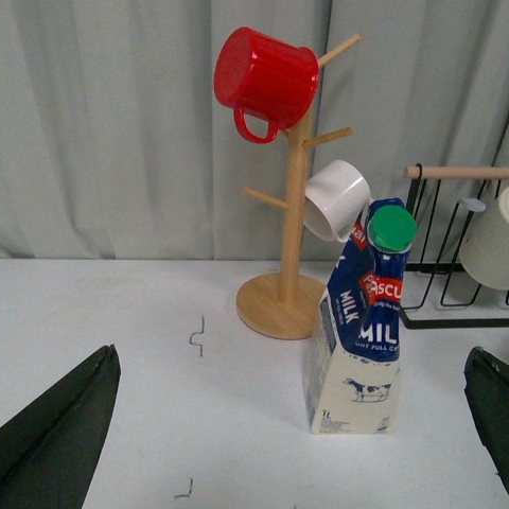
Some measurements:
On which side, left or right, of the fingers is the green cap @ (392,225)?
right

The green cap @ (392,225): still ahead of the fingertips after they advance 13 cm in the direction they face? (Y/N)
Y.

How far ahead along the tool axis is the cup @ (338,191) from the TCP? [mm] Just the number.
358

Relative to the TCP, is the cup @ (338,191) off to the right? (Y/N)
Y.

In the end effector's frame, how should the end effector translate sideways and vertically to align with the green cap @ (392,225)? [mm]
90 to the right, then 52 down

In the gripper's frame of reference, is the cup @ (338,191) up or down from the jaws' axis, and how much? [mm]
95 down

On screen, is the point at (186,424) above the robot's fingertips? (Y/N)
N.

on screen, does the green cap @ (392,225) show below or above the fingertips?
Above.

